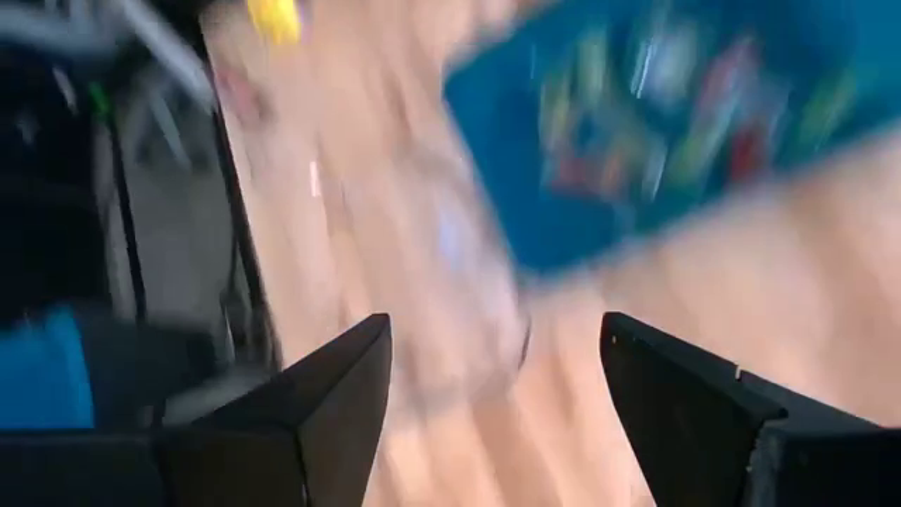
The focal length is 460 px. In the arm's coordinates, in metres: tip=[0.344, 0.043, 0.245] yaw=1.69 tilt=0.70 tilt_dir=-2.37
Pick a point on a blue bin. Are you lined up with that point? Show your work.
Blue bin: at (821, 35)
Where the gripper would land if lowered vertically: (632, 334)
Error right in the picture ≈ 0.132 m
Error up in the picture ≈ 0.194 m
Picture right, in the arm's axes = (cos(yaw), sin(yaw)) = (cos(1.69), sin(1.69)) = (-0.119, 0.993)
Picture up, in the arm's axes = (-sin(yaw), cos(yaw)) = (-0.993, -0.119)
Move = error right × picture right + error up × picture up = 0.132 × (-0.119, 0.993) + 0.194 × (-0.993, -0.119) = (-0.208, 0.108) m
Target = tip + move = (0.344, 0.043) + (-0.208, 0.108) = (0.136, 0.151) m
Distance to move = √((-0.208)² + 0.108²) = 0.234 m
Lined up (within 0.02 m)? 0.234 ≥ 0.02, so no
